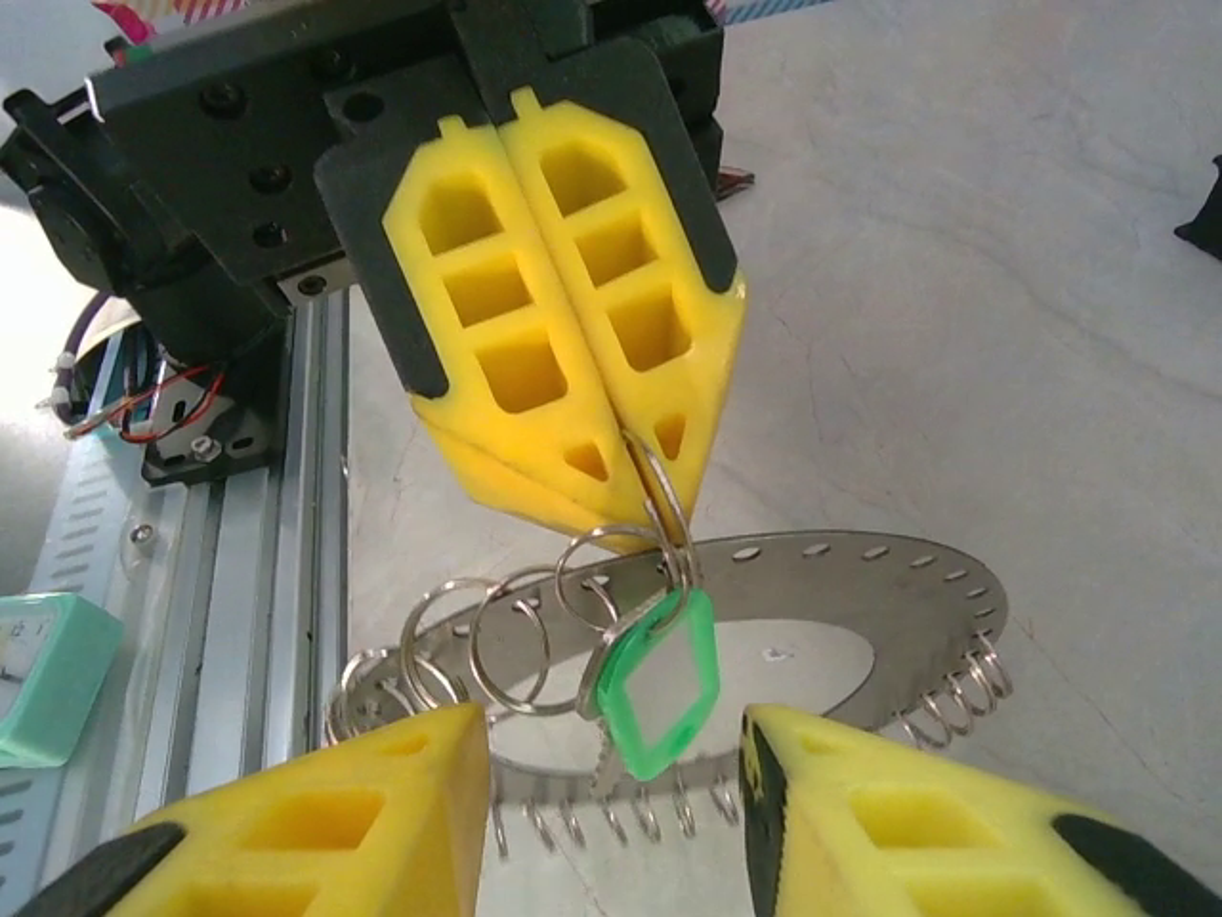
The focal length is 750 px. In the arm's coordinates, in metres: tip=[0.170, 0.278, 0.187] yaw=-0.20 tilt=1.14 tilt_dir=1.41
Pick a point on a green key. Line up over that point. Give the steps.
Green key: at (650, 684)
Going straight down, the gripper lands: below the image
Error right in the image ≈ 0.004 m
Error up in the image ≈ 0.013 m
Image right, in the arm's axes = (cos(yaw), sin(yaw)) = (cos(-0.20), sin(-0.20)) = (0.980, -0.199)
Image up, in the arm's axes = (-sin(yaw), cos(yaw)) = (0.199, 0.980)
Move = error right × image right + error up × image up = 0.004 × (0.980, -0.199) + 0.013 × (0.199, 0.980) = (0.007, 0.012) m
Target = tip + move = (0.170, 0.278) + (0.007, 0.012) = (0.177, 0.290) m
Distance to move = √(0.007² + 0.012²) = 0.014 m
Lined up to begin with (within 0.02 m)? 0.014 < 0.02, so yes
